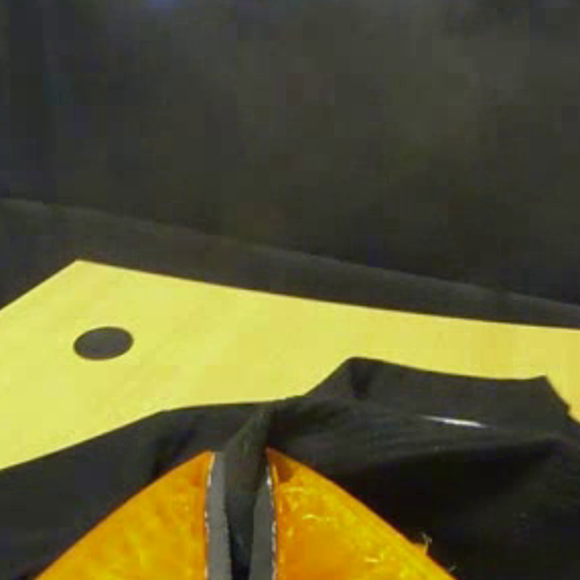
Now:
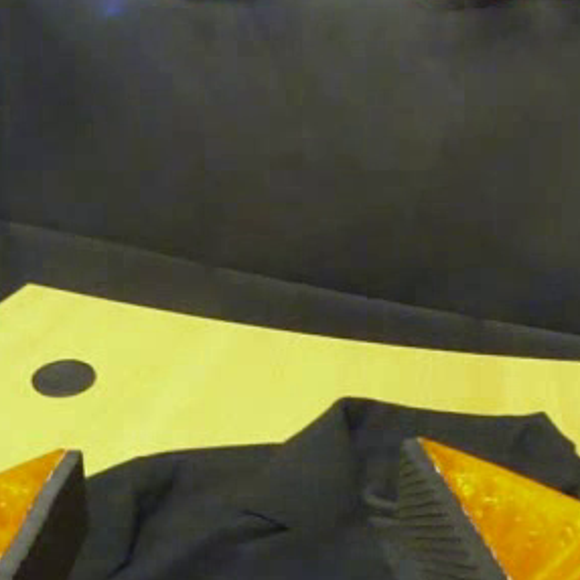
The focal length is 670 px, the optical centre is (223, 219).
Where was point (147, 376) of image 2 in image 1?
[179, 341]
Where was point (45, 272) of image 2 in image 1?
[92, 250]
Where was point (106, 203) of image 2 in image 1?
[152, 185]
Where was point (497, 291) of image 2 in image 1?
[519, 263]
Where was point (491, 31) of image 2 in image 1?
[503, 12]
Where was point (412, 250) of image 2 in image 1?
[437, 224]
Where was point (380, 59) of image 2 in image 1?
[399, 42]
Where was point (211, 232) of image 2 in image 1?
[250, 210]
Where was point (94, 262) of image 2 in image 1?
[138, 240]
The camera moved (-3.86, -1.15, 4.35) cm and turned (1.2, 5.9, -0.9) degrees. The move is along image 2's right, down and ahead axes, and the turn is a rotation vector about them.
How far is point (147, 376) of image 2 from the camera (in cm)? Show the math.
In image 1: (179, 341)
Lens distortion: too large to triangulate
Estimated depth ~ 53.7 cm
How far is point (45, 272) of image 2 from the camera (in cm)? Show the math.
In image 1: (92, 250)
Lens distortion: too large to triangulate
Estimated depth ~ 91.8 cm
